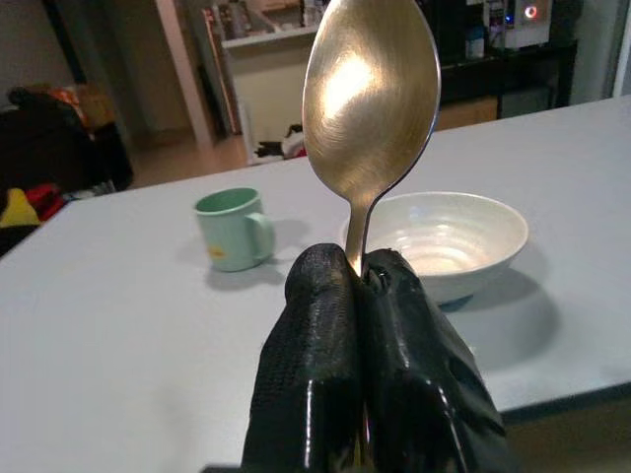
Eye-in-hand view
Determine whether the mug seen at (234,229) is narrower than 6 inches.
Answer:
yes
Please tell me whether the mug seen at (234,229) or the golden metal spoon seen at (369,84) is farther from the camera.
Answer:
mug
How much distance separates the camera from the white bowl seen at (447,239) in inches? Just the number.
Answer:
15.3
